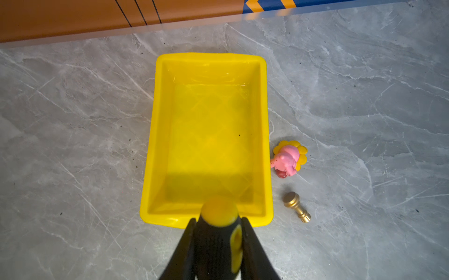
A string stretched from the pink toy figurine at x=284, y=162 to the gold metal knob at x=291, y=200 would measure 61 mm.
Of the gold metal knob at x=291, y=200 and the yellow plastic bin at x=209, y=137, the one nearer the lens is the gold metal knob.
